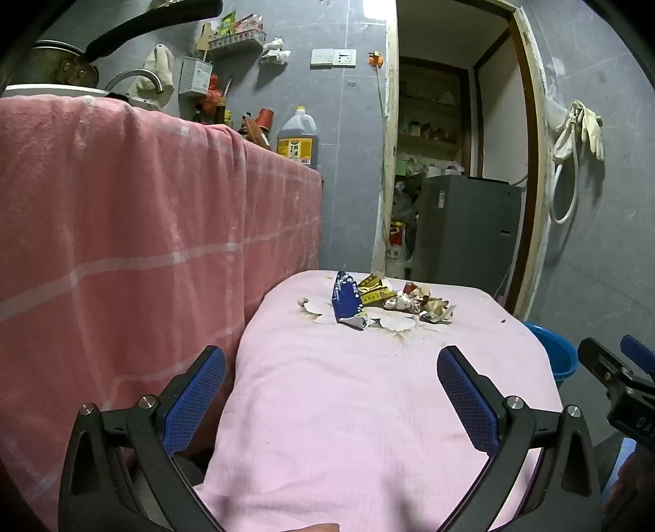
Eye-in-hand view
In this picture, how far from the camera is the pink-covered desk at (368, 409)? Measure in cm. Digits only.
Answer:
20.2
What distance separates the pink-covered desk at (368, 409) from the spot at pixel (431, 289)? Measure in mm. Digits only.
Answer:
369
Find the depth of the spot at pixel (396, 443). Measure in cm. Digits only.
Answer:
16.4
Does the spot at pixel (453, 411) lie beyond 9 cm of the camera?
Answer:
Yes
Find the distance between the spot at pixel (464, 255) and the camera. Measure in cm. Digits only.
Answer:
120.0
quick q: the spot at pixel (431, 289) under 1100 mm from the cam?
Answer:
Yes
